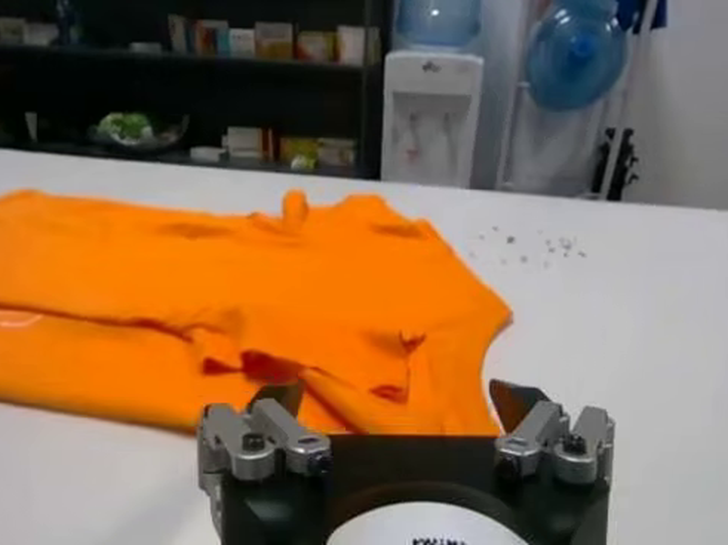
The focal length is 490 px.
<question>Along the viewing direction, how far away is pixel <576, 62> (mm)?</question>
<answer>1289 millimeters</answer>
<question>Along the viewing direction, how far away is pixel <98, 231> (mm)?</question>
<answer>489 millimeters</answer>
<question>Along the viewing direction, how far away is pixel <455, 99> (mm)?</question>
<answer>1475 millimeters</answer>
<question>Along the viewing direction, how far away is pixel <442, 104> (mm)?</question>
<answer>1493 millimeters</answer>
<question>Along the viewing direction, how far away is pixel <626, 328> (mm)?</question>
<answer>357 millimeters</answer>
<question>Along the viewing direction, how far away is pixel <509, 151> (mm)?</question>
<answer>1856 millimeters</answer>
